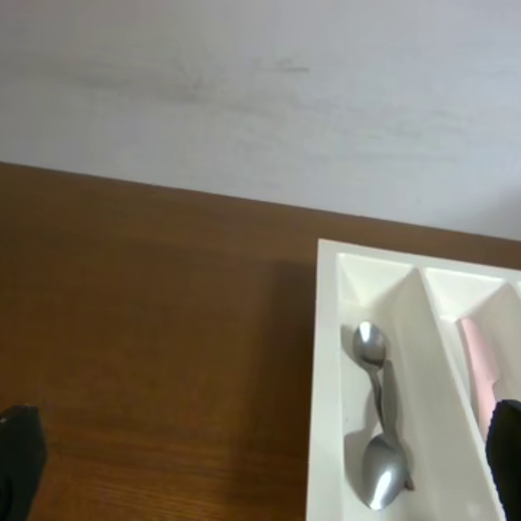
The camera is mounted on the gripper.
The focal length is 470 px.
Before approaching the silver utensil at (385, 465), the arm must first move 7 cm right and 15 cm down.
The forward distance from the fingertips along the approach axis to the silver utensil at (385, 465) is 12 cm.
